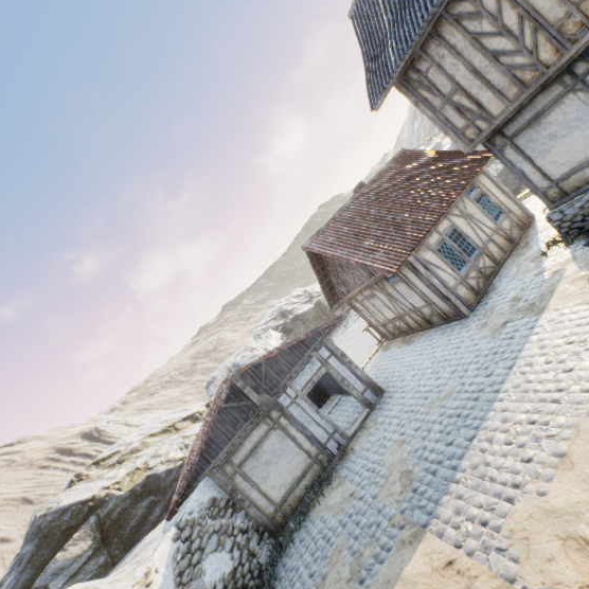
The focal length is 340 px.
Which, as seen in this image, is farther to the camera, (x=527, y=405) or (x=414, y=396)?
(x=414, y=396)

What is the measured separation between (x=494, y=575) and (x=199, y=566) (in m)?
7.11

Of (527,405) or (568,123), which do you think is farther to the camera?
(568,123)

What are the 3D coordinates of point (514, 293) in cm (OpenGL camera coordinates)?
(671, 1, -1015)

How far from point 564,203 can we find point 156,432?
88.1 feet

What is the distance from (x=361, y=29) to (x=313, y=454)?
13870mm

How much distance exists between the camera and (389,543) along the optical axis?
6.69 meters

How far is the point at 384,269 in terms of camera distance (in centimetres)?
1132

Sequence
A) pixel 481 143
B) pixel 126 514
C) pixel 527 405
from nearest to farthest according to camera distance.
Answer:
pixel 527 405
pixel 481 143
pixel 126 514

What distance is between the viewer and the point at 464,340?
10.5m

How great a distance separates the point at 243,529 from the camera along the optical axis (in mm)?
9924

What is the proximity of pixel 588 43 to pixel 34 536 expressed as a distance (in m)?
28.9

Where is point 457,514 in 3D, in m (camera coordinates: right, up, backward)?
(2.89, -3.90, -5.93)

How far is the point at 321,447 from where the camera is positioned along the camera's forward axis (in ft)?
37.0

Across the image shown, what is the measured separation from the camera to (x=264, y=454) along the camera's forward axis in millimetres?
10856

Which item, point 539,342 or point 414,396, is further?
point 414,396

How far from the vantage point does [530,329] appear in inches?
322

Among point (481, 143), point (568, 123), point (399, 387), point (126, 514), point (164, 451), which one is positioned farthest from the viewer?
point (164, 451)

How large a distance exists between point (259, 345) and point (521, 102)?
29.9 m

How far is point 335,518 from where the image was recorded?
8.87 m

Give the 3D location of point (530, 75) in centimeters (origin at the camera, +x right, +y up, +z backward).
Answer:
(543, 503, -766)

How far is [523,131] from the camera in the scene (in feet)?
29.6

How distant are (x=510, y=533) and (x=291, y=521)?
23.0 feet
